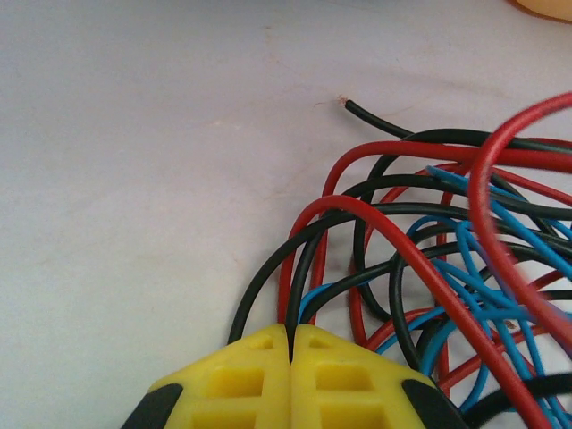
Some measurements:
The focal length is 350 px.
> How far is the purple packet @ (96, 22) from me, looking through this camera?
not in this picture
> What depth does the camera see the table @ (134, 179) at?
94 mm
